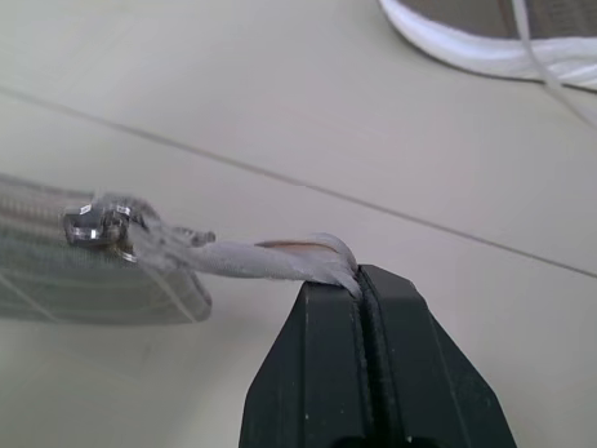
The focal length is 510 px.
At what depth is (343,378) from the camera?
0.207 feet

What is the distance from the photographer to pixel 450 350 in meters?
0.069

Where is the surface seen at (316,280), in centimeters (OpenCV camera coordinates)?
(0.3, 1.0, 8.6)

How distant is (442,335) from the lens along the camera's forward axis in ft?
0.234

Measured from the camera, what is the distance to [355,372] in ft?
0.211

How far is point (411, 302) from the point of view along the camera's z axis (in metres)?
0.077

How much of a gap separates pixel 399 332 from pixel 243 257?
0.033m

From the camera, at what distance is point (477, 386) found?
64mm

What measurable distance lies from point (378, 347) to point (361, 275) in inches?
0.81

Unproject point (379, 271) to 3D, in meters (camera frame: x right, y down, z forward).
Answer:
(0.014, 0.008, 0.087)

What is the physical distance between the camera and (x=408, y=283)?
8.3cm

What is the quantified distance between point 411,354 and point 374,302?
1.3 cm

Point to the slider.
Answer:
(97, 226)

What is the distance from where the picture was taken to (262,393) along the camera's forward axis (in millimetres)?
63
